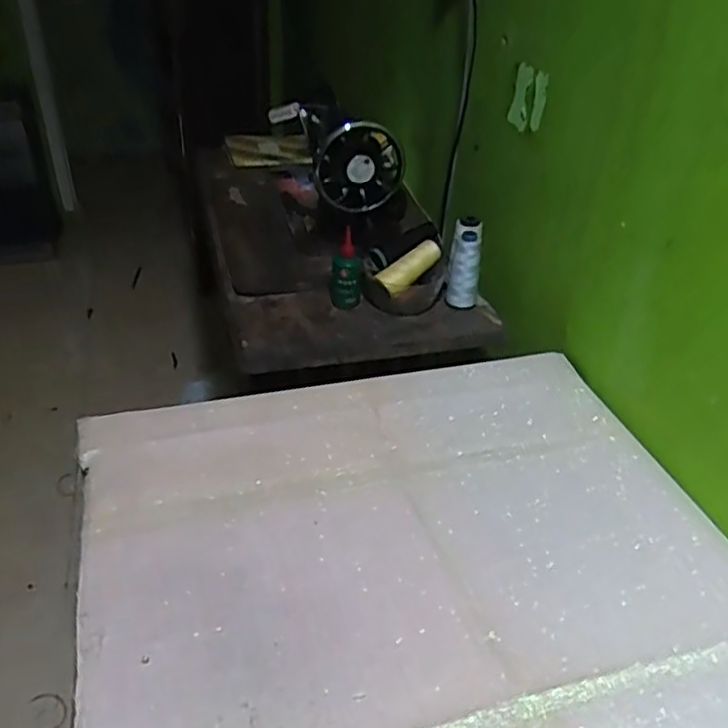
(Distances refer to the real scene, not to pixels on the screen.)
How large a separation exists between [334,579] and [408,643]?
0.288ft

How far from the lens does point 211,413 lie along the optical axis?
0.774 meters

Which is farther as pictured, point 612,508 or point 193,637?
point 612,508

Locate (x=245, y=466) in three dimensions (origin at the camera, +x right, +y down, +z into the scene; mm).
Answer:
(-125, 109, 721)

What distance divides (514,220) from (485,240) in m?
0.052

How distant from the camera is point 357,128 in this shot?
932 millimetres

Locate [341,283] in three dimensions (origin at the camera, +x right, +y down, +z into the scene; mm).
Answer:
(-32, -113, 959)

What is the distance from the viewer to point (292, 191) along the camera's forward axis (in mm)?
1233

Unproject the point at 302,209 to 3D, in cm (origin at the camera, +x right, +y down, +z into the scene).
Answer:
(-11.2, -28.1, 123.9)

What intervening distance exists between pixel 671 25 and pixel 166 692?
72.4cm

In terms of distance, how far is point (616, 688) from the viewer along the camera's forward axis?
1.760ft

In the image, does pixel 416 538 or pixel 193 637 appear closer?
pixel 193 637

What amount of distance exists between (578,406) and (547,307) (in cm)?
16.4

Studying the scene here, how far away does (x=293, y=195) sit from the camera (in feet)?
4.047

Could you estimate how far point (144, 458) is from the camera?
0.720 metres

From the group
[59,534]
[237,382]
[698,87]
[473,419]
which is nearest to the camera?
[698,87]

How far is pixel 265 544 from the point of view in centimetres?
64.2

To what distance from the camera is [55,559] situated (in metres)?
1.429

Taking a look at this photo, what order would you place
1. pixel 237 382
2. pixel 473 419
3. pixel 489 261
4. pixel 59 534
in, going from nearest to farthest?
pixel 473 419 → pixel 237 382 → pixel 489 261 → pixel 59 534

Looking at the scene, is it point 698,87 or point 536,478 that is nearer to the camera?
point 698,87

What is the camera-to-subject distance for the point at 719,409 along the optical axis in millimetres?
661

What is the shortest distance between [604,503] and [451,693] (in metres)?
0.268

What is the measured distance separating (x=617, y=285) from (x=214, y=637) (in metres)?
0.568
